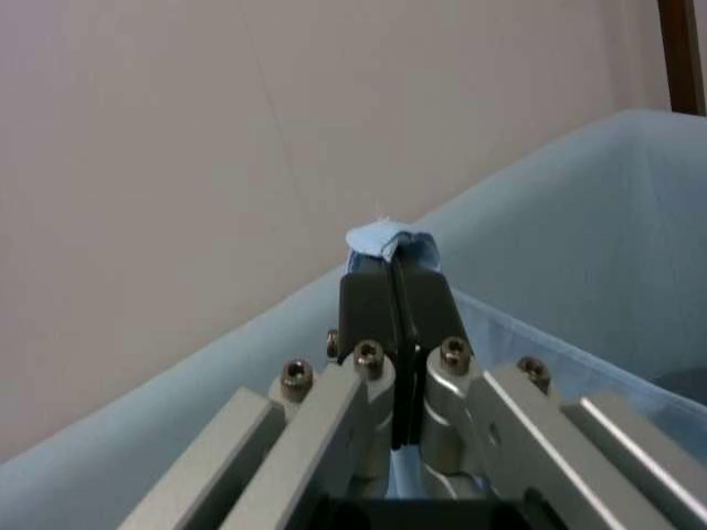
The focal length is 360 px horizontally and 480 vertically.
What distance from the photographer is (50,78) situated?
0.535m

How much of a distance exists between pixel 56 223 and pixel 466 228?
25.71 inches

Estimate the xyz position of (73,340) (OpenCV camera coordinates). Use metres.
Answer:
(-0.440, 0.088, 0.566)

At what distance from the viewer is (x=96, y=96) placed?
0.550 meters

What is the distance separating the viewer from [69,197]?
21.57 inches

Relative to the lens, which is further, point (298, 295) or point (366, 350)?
point (298, 295)

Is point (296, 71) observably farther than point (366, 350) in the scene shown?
Yes

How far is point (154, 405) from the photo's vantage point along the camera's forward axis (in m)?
0.516

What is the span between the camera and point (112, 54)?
551mm

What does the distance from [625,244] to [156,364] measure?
0.837 metres

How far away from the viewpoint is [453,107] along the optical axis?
27.15 inches

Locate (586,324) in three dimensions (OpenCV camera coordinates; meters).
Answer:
(0.425, 0.077, 0.638)

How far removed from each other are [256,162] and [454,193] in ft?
1.252

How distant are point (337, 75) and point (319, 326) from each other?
0.333m

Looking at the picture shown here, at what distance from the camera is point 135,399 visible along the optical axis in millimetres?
525

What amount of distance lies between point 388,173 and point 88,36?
0.506 meters

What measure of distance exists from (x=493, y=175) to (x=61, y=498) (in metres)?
0.785

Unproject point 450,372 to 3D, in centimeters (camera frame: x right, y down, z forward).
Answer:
(2.8, 2.2, 9.9)

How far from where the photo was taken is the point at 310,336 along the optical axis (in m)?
0.552

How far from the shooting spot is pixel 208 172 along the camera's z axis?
598 millimetres
